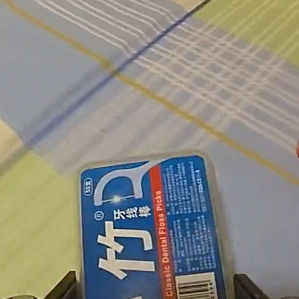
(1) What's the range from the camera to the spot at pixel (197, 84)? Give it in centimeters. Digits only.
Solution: 23.5
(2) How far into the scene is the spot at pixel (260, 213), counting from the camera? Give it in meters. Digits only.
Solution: 0.184
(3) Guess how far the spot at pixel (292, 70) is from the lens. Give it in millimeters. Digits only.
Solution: 236
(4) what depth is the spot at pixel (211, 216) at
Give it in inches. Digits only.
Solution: 5.9
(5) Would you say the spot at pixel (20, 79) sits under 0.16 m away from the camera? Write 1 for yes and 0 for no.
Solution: 0
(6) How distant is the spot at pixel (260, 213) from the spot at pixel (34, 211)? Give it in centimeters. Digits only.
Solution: 10.9
